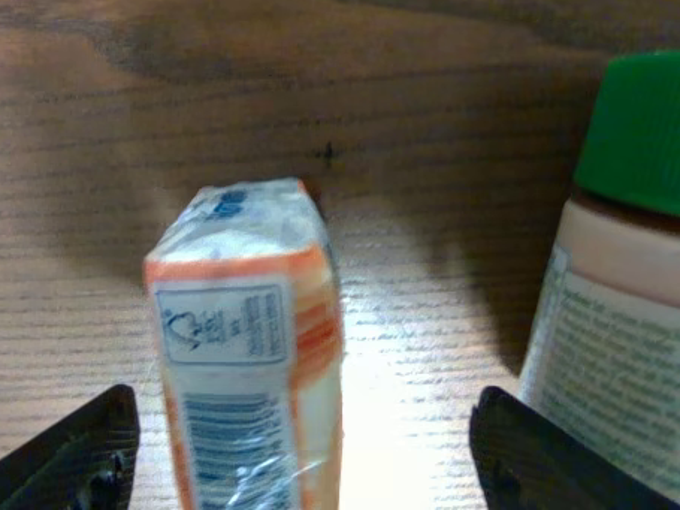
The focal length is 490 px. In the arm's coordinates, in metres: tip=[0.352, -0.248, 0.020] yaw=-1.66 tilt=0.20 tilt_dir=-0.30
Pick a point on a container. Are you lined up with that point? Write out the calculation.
Container: at (650, 365)
Going straight down, the gripper lands at: (296, 412)
Gap right in the picture ≈ 0.050 m
Gap up in the picture ≈ 0.023 m
Picture right, in the arm's axes = (cos(yaw), sin(yaw)) = (cos(-1.66), sin(-1.66)) = (-0.089, -0.996)
Picture up, in the arm's axes = (-sin(yaw), cos(yaw)) = (0.996, -0.089)
Move = gap right × picture right + gap up × picture up = 0.050 × (-0.089, -0.996) + 0.023 × (0.996, -0.089) = (0.018, -0.052) m
New position = tip + move = (0.352, -0.248) + (0.018, -0.052) = (0.370, -0.300) m
Distance to move = √(0.018² + (-0.052)²) = 0.055 m
Lined up (within 0.02 m)? 0.055 ≥ 0.02, so no
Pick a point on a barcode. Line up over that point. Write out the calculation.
Barcode: at (242, 456)
Going straight down, the gripper lands at: (296, 412)
Gap right in the picture ≈ -0.009 m
Gap up in the picture ≈ 0.005 m, after correcting for the viewing angle (in raw pixels, the point is below the landing spot)
Picture right, in the arm's axes = (cos(yaw), sin(yaw)) = (cos(-1.66), sin(-1.66)) = (-0.089, -0.996)
Picture up, in the arm's axes = (-sin(yaw), cos(yaw)) = (0.996, -0.089)
Move = gap right × picture right + gap up × picture up = -0.009 × (-0.089, -0.996) + 0.005 × (0.996, -0.089) = (0.006, 0.009) m
New position = tip + move = (0.352, -0.248) + (0.006, 0.009) = (0.358, -0.239) m
Distance to move = √(0.006² + 0.009²) = 0.011 m
Already lined up (within 0.02 m)? 0.011 < 0.02, so yes
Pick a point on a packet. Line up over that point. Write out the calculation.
Packet: at (239, 268)
Going straight down, the gripper lands at: (296, 412)
Gap right in the picture ≈ -0.008 m
Gap up in the picture ≈ 0.036 m
Picture right, in the arm's axes = (cos(yaw), sin(yaw)) = (cos(-1.66), sin(-1.66)) = (-0.089, -0.996)
Picture up, in the arm's axes = (-sin(yaw), cos(yaw)) = (0.996, -0.089)
Move = gap right × picture right + gap up × picture up = -0.008 × (-0.089, -0.996) + 0.036 × (0.996, -0.089) = (0.037, 0.005) m
New position = tip + move = (0.352, -0.248) + (0.037, 0.005) = (0.389, -0.243) m
Distance to move = √(0.037² + 0.005²) = 0.037 m
Already lined up (within 0.02 m)? 0.037 ≥ 0.02, so no
